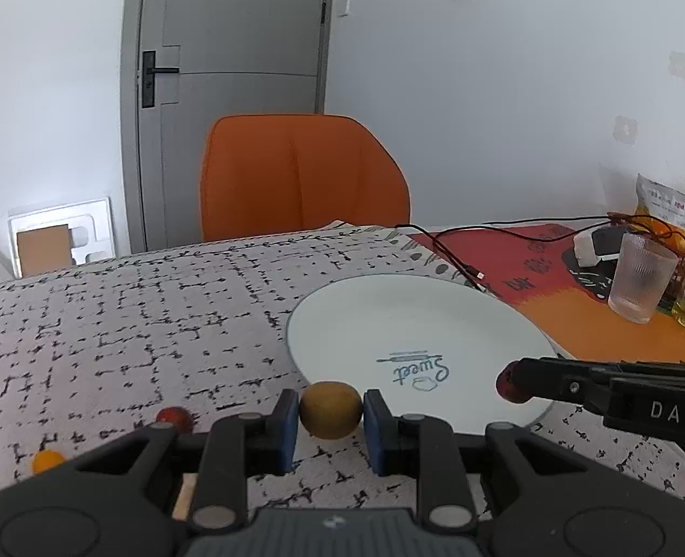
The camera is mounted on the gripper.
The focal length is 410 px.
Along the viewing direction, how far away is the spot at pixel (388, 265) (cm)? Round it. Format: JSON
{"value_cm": 49}
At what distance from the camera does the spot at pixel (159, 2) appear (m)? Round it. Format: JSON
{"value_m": 1.19}
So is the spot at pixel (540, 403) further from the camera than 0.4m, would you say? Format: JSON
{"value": false}
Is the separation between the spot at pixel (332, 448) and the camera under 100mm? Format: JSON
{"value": false}
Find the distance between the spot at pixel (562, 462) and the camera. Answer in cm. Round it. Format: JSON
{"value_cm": 7}
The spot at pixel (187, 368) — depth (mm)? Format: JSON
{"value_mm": 282}
